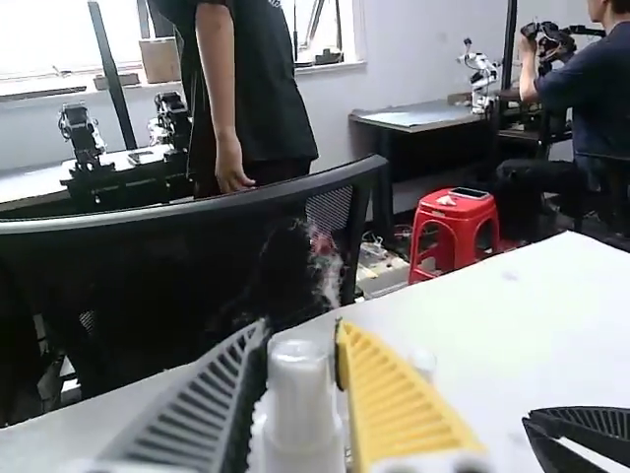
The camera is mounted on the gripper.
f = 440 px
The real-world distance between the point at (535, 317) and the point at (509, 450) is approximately 18 cm.
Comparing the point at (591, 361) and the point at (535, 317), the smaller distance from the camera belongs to the point at (591, 361).
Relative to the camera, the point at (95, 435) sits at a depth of 45 cm.
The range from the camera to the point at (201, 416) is 8 cm.
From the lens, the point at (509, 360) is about 45 cm away.
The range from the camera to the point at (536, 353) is 45 cm.
